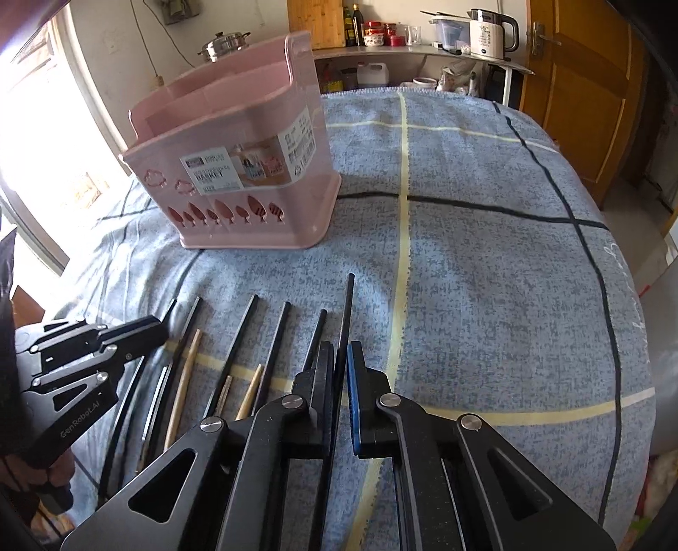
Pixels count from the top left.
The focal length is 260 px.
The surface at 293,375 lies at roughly 13 centimetres from the camera.
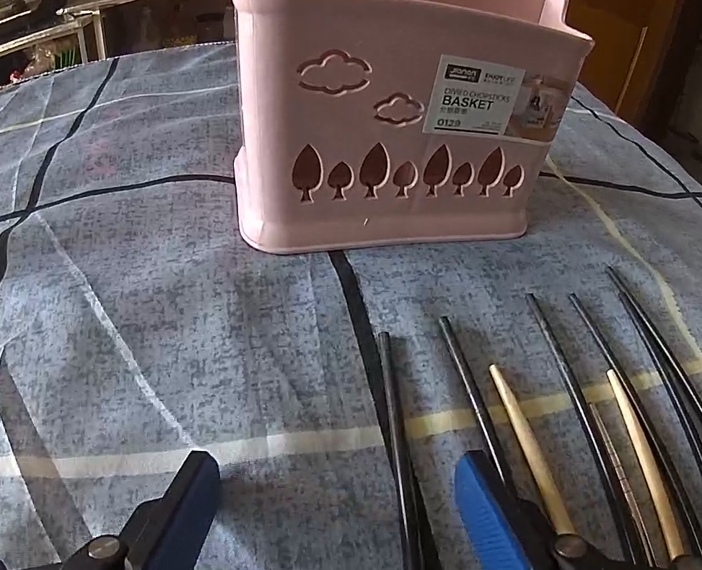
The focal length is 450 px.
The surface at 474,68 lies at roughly 15 centimetres from the camera.
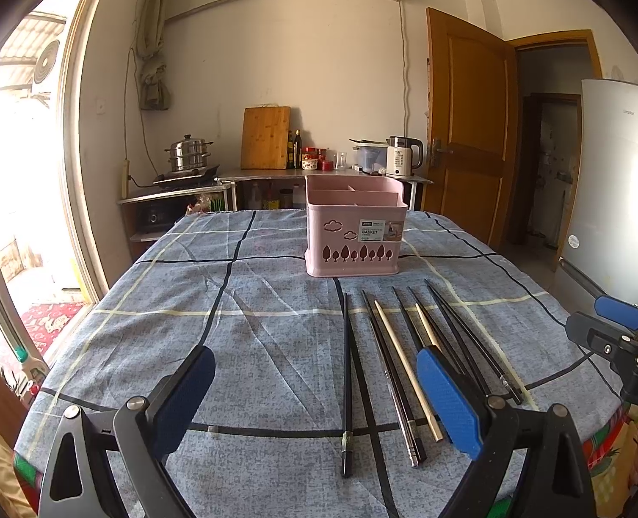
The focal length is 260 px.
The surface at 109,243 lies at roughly 114 centimetres from the camera.
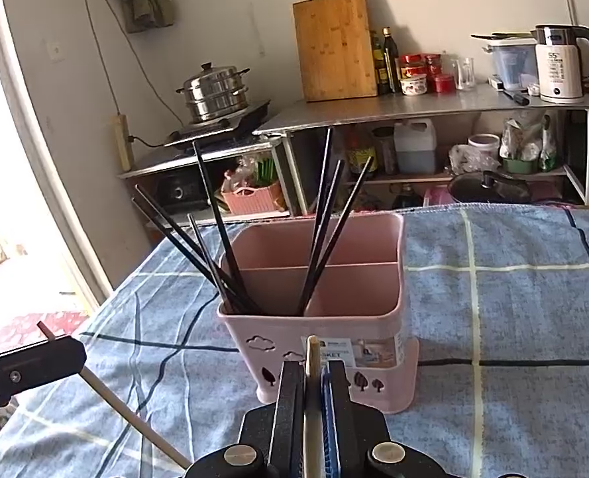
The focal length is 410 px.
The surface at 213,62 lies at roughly 174 centimetres from the camera.
